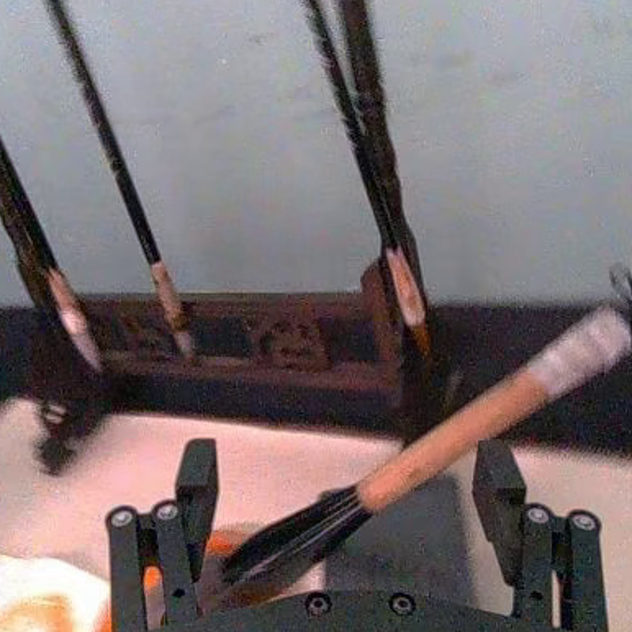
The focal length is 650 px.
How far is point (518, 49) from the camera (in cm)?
39.1
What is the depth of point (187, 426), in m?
0.436
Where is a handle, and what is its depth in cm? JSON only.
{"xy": [595, 344], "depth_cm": 20.7}
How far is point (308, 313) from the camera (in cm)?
34.0
